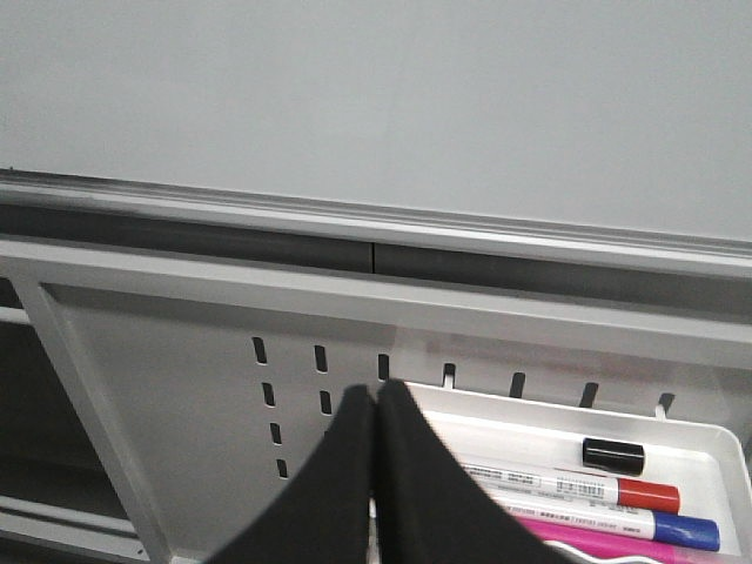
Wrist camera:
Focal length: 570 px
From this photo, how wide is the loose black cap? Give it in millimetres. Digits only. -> 16
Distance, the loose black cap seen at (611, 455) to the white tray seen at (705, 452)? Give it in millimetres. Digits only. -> 51
